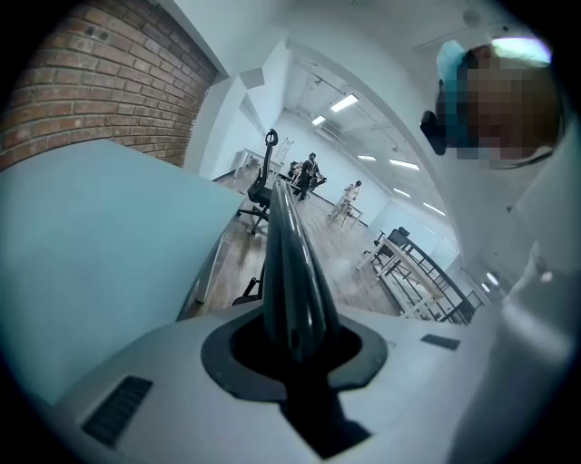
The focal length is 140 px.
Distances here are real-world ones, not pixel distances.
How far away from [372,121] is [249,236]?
5190 millimetres

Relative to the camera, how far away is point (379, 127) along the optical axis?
3.406 meters

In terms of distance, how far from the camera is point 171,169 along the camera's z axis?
38.4 cm

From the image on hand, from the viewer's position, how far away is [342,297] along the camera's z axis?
5.337 feet

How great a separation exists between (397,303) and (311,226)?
100.73 inches

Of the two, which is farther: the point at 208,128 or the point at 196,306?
the point at 208,128

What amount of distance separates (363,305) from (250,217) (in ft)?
7.012

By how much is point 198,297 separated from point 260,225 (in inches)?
53.96

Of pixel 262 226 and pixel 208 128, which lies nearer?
pixel 208 128

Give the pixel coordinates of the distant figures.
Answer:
(309, 171)

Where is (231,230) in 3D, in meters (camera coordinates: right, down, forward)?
(-0.710, -0.008, 1.554)

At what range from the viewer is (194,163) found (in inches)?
47.91

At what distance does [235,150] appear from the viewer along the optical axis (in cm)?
286.6

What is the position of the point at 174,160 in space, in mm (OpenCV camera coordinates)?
(-1140, -695, 1021)

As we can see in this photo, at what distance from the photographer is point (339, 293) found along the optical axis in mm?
1681

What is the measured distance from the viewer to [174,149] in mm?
932

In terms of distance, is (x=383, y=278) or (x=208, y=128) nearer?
(x=208, y=128)

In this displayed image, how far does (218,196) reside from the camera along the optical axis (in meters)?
0.419
